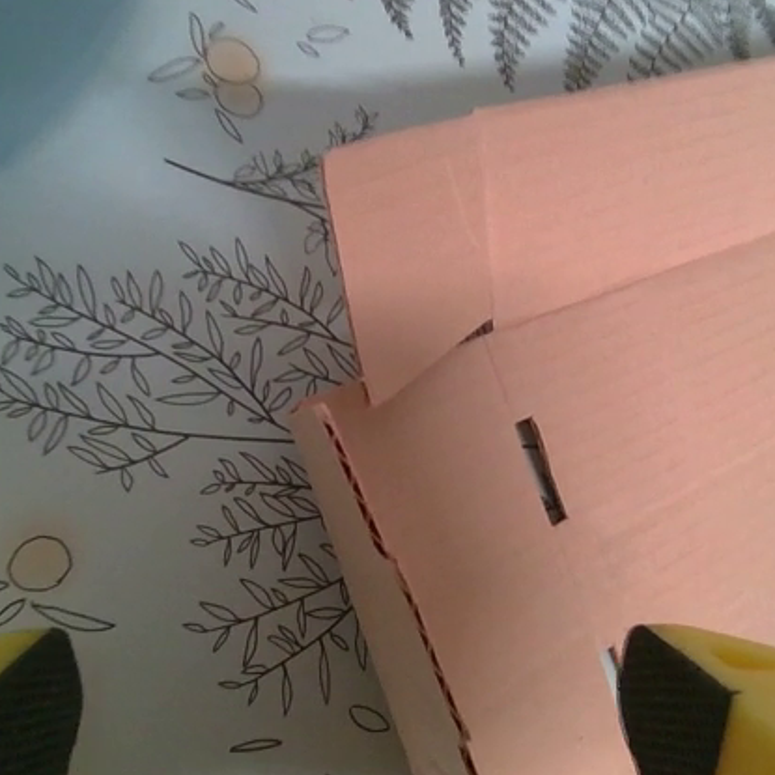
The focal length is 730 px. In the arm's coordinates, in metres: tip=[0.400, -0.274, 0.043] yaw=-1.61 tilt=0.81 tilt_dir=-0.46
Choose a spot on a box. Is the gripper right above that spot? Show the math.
Box: pixel (667, 450)
Where the gripper would land: (289, 649)
Offset right in the picture ≈ 0.075 m
Offset up in the picture ≈ 0.035 m
Picture right, in the arm's axes = (cos(yaw), sin(yaw)) = (cos(-1.61), sin(-1.61)) = (-0.039, -0.999)
Picture up, in the arm's axes = (-sin(yaw), cos(yaw)) = (0.999, -0.039)
Move = offset right × picture right + offset up × picture up = 0.075 × (-0.039, -0.999) + 0.035 × (0.999, -0.039) = (0.032, -0.076) m
New position = tip + move = (0.400, -0.274) + (0.032, -0.076) = (0.432, -0.350) m
Distance to move = √(0.032² + (-0.076)²) = 0.082 m
Lined up (within 0.02 m)? 0.082 ≥ 0.02, so no
